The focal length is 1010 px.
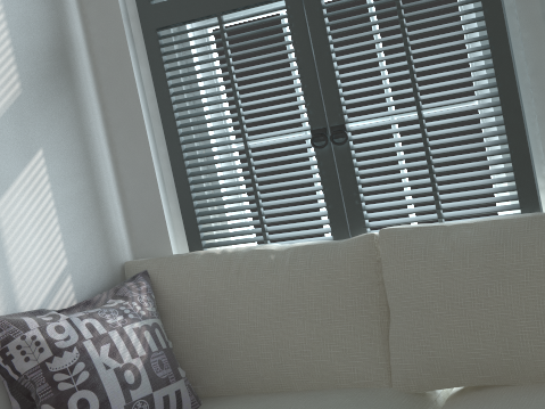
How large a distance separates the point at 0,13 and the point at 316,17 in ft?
2.34

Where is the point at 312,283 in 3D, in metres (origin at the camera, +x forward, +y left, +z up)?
(2.26, -0.09, -0.17)

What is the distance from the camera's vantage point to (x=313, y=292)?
226 centimetres

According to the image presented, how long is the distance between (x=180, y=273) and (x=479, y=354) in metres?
0.75

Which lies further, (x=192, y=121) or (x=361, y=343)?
(x=192, y=121)

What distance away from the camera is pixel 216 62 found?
2.49 metres

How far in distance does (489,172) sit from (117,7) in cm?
100

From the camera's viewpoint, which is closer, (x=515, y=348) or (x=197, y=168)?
(x=515, y=348)

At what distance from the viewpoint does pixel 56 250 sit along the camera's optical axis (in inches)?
91.3

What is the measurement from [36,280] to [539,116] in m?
1.15

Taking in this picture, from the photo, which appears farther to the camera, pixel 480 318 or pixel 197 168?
pixel 197 168

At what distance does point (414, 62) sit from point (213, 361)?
0.83 metres

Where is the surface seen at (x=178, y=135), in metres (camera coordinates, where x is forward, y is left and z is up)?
(2.45, 0.23, 0.17)

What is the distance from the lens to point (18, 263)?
7.22ft

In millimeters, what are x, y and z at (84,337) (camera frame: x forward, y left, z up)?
(2136, 398, -281)

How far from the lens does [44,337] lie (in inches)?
82.3

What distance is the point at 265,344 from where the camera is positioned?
2290 mm

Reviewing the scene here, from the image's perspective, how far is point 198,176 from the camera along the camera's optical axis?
2.52 m

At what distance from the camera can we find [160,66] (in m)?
2.44

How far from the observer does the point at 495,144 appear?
2132 millimetres

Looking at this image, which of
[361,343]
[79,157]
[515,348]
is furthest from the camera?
[79,157]

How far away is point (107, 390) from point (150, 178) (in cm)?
63

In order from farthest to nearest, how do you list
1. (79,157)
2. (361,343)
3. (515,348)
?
(79,157)
(361,343)
(515,348)
